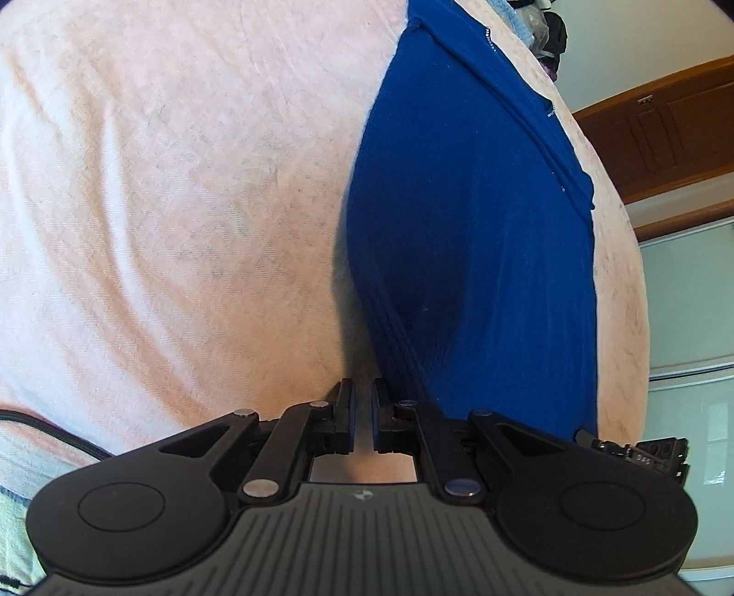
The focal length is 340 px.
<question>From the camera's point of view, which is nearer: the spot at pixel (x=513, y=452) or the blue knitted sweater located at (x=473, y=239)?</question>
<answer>the spot at pixel (x=513, y=452)</answer>
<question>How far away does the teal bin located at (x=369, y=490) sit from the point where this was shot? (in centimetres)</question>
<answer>I don't see a teal bin.</answer>
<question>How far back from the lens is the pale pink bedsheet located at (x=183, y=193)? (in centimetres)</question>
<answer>12.6cm</answer>
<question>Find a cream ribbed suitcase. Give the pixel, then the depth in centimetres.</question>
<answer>I don't see the cream ribbed suitcase anywhere in the frame.</answer>
